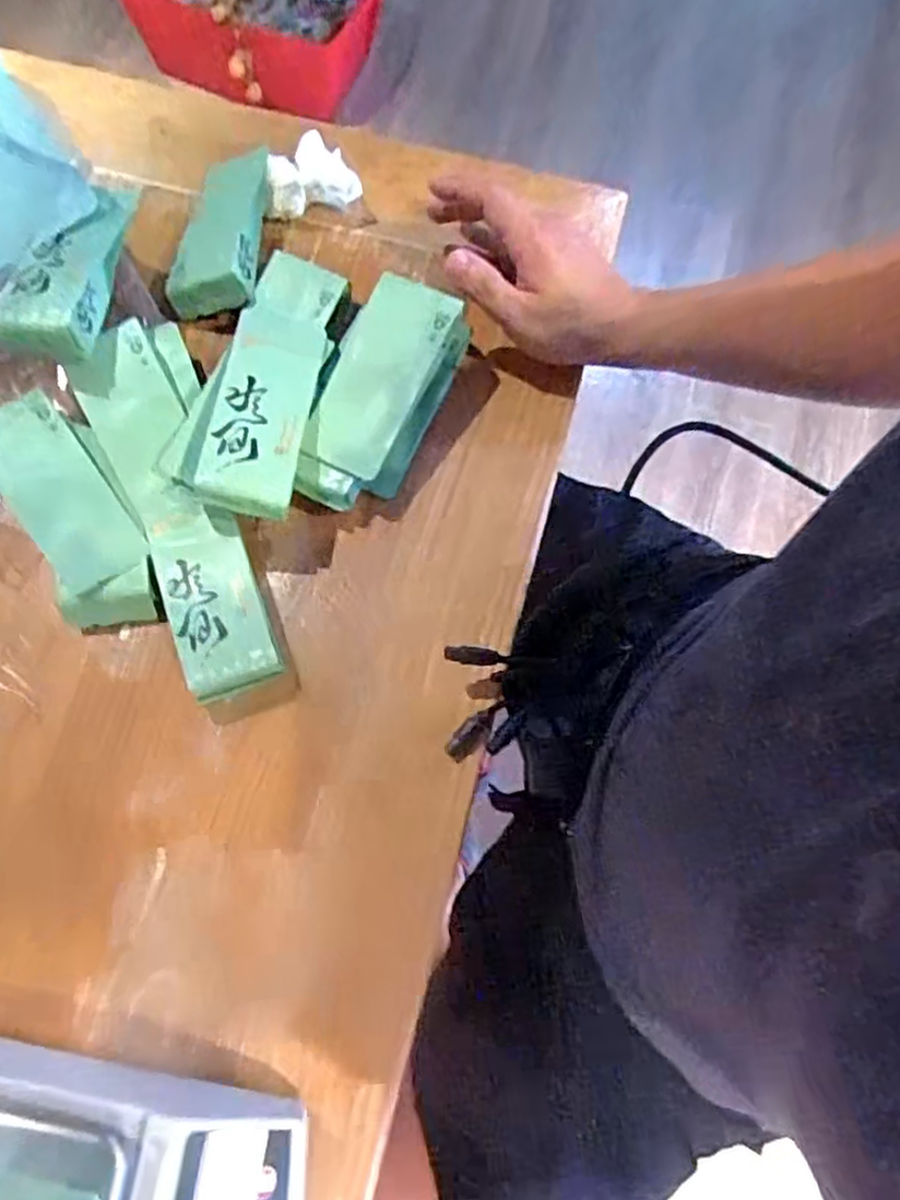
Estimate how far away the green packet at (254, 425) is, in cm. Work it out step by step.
Edges: (276, 312), (227, 512)
Physical size: about 13.1 cm
Apparent size = sqrt((276 - 227)^2 + (512 - 312)^2) = 206 px
Focal length: about 730 px
Depth = focal length * physical size / apparent size = 730 * 13.1 / 206 = 46.4 cm
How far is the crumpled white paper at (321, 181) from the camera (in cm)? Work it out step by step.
Edges: (267, 178), (360, 179)
Physical size: about 6.9 cm
Apparent size = sqrt((360 - 267)^2 + (179 - 178)^2) = 93 px
Depth = focal length * physical size / apparent size = 730 * 6.9 / 93 = 54.2 cm
